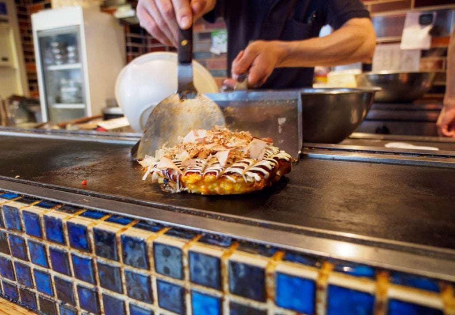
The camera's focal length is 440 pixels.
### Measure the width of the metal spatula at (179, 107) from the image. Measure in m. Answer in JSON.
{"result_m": 0.112}

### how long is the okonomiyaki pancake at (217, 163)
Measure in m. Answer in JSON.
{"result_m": 0.199}

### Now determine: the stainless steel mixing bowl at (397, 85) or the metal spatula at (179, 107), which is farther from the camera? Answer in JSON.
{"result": "stainless steel mixing bowl"}

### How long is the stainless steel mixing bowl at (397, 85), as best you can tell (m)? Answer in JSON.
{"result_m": 0.254}

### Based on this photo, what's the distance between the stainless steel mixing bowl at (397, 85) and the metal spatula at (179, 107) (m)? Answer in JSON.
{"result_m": 1.014}

